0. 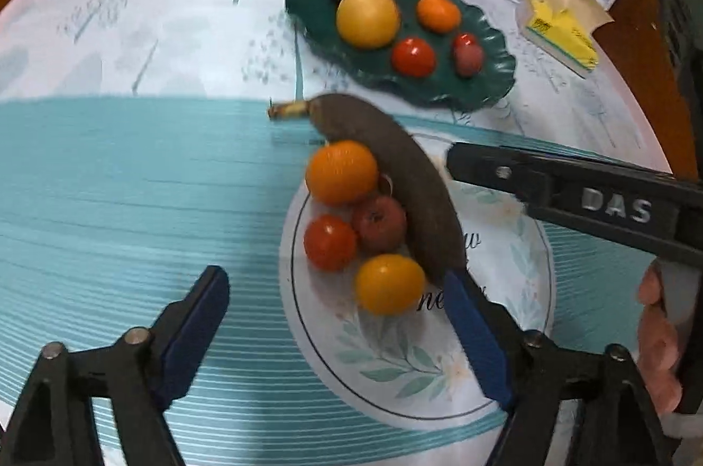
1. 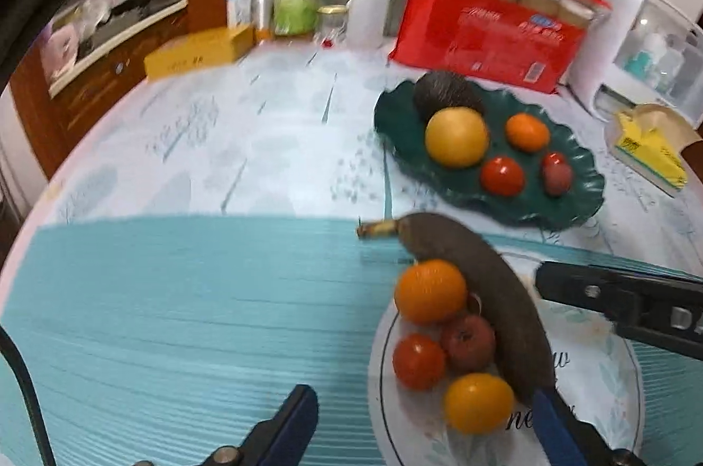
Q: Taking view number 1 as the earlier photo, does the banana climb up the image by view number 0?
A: Yes.
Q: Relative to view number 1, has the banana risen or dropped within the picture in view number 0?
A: Risen.
